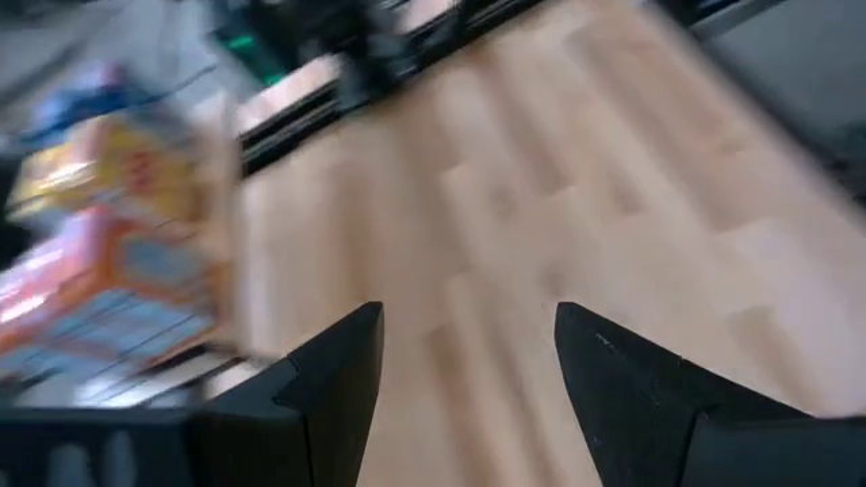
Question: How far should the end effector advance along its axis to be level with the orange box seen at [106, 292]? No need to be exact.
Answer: About 19 cm, forward only.

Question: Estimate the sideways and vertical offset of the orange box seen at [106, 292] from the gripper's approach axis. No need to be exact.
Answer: You'd move 25 cm left and 8 cm down.

